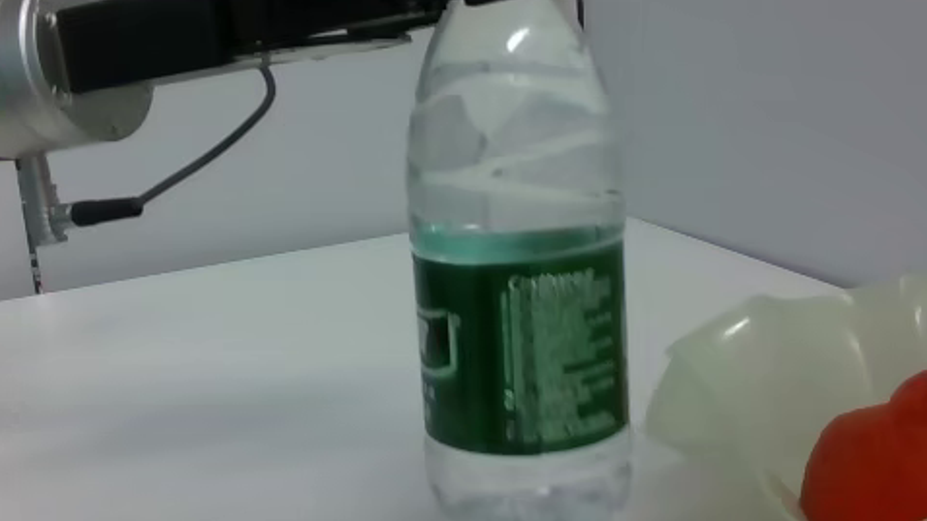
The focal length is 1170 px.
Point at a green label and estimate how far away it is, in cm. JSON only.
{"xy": [518, 339], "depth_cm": 30.3}
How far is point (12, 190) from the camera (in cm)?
75.6
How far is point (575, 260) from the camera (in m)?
0.301
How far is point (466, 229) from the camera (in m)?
0.301
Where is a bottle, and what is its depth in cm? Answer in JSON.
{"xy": [514, 159], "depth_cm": 29.7}
